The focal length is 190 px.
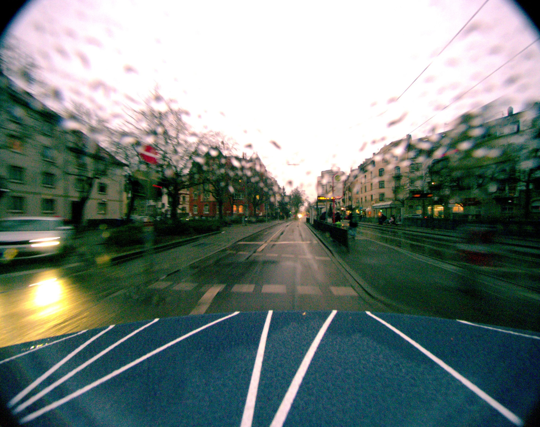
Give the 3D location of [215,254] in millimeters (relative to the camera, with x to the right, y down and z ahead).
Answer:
(-2574, 1792, 8822)

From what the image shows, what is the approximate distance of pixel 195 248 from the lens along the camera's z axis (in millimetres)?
10229

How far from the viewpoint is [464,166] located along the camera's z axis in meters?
3.48

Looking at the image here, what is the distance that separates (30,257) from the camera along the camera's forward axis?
638 centimetres

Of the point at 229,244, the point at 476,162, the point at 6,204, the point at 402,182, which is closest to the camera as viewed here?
the point at 476,162

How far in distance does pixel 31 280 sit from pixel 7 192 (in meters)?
19.0

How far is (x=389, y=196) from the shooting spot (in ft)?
167

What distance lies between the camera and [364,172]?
6269 centimetres

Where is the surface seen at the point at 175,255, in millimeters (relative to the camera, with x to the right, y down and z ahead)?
(-4201, 1765, 8367)

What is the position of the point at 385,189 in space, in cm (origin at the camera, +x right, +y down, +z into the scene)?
(3095, -721, 5149)

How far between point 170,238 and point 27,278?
23.1ft

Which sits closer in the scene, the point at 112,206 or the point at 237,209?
the point at 112,206

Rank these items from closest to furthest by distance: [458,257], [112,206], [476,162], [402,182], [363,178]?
[458,257], [476,162], [112,206], [402,182], [363,178]

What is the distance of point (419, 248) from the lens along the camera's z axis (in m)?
9.71

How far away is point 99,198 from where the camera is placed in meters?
28.3

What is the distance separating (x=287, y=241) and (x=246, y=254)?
459 cm

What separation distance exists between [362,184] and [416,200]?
51836 millimetres

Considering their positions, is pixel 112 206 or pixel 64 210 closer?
pixel 64 210

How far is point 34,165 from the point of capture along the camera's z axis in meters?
20.5

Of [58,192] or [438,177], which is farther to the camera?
[58,192]

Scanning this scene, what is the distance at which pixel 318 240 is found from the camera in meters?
12.5

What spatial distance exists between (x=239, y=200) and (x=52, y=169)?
36.0 metres

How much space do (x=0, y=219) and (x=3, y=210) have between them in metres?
0.89
